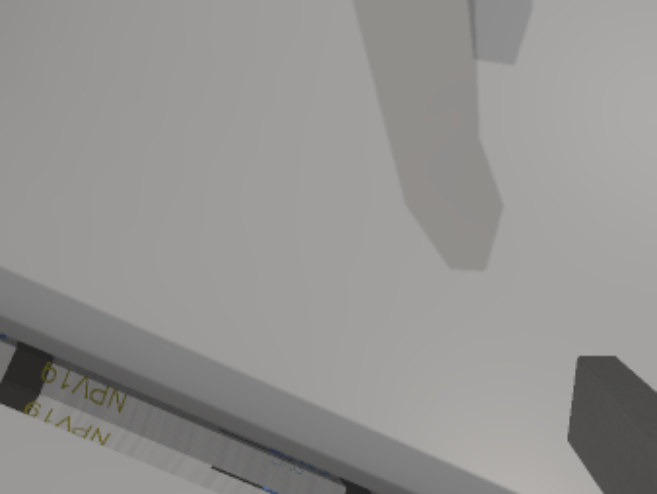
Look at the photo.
Q1. Please estimate how far the spot at (580,218) lies from the pencil at (228,463). (in millimeters)
A1. 62 mm

Q2. How far away does the pencil at (228,463) sit from the point where this was shot? (in millimeters)
A2. 135 mm

Q3. Along the viewing direction, how far away is the spot at (407,417)? (in millimeters)
A3. 141 mm

Q4. I'd like the distance from the camera to the spot at (269,86). (in millimeters)
A4. 109 mm

Q5. So how far away from us is the spot at (580,218) in this picture? (in millimeters)
A5. 122 mm

